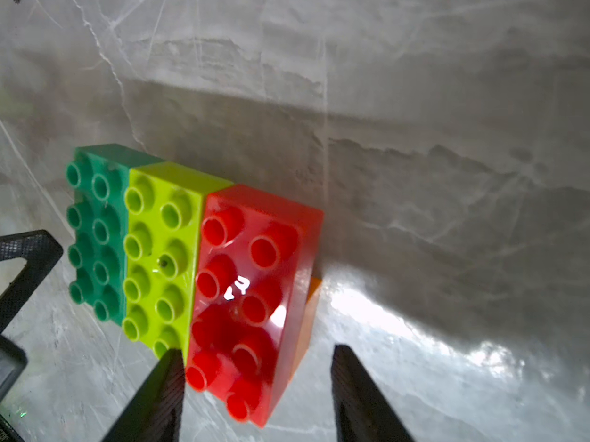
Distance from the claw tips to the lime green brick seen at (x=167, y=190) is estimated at 5.7 cm.
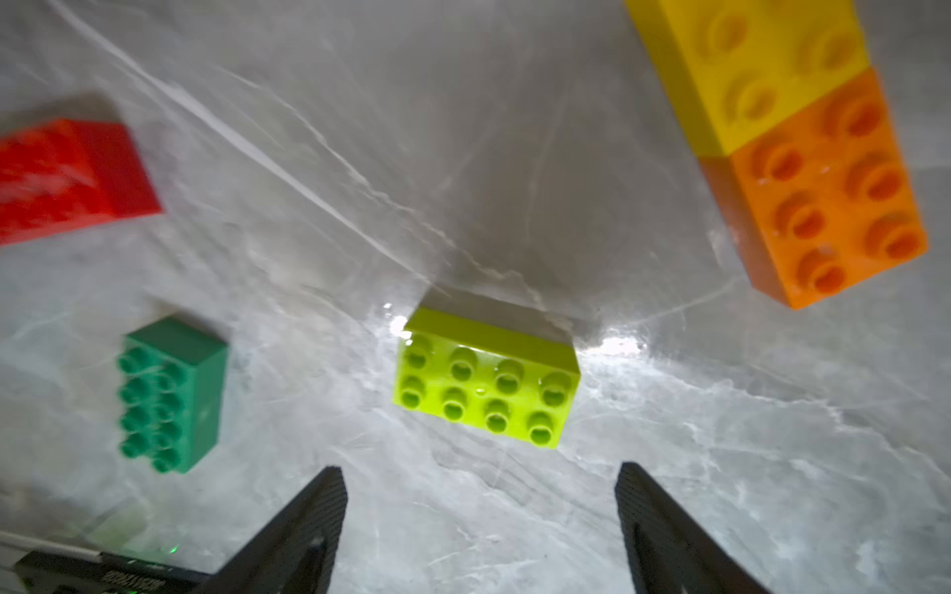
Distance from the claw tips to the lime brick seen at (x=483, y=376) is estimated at 3.2 cm.
